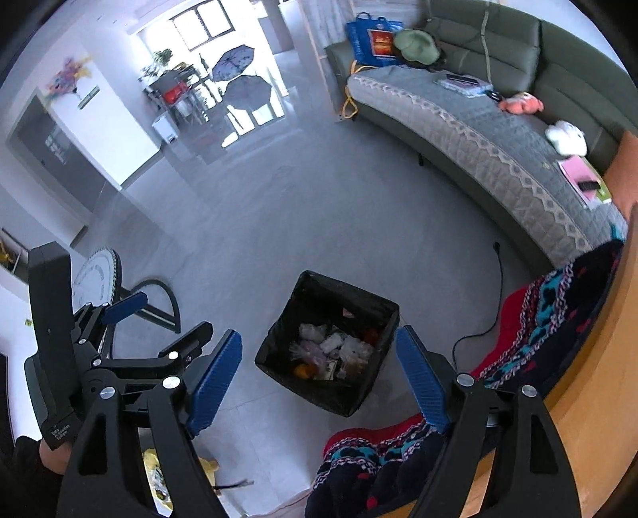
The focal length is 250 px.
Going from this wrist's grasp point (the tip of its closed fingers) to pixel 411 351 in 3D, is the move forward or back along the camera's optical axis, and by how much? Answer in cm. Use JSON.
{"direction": "back", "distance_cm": 3.4}

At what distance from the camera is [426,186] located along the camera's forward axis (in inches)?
42.75

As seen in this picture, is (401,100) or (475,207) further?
(475,207)

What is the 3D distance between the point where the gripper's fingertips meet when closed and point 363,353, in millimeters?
721

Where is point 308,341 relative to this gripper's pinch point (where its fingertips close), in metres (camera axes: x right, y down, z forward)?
(-0.041, 0.219, 0.705)

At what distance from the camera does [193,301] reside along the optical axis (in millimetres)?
1127

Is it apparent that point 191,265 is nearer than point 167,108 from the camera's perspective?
Yes

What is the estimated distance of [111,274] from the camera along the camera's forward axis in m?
0.781

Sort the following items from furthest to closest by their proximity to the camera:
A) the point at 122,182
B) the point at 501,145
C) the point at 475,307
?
1. the point at 122,182
2. the point at 475,307
3. the point at 501,145

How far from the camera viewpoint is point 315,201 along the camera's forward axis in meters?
1.217

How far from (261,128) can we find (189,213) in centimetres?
98.8

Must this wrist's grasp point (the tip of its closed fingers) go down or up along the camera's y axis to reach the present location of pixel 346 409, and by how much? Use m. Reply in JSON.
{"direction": "down", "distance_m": 0.338}

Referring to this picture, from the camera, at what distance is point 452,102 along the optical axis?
710 millimetres

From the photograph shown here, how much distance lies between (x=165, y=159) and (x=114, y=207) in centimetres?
89.1

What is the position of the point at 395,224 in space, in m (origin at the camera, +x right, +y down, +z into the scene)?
(0.336, -0.195, 1.033)

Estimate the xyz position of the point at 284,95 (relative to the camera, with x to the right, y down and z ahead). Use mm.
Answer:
(-372, -1856, 2117)

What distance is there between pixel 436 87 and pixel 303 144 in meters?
0.966

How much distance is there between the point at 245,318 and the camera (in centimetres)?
100.7

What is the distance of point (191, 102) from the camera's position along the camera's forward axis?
257.8 cm

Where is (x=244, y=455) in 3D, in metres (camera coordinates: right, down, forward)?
(-0.296, 0.736, 0.722)

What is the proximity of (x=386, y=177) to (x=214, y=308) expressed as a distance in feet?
3.542

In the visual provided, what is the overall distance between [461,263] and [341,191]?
678mm

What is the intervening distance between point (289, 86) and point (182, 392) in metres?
3.072

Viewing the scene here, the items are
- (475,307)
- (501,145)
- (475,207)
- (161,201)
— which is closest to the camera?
(501,145)

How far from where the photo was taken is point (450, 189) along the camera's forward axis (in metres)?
1.038

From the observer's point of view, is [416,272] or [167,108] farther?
[167,108]

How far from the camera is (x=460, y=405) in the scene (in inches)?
2.37
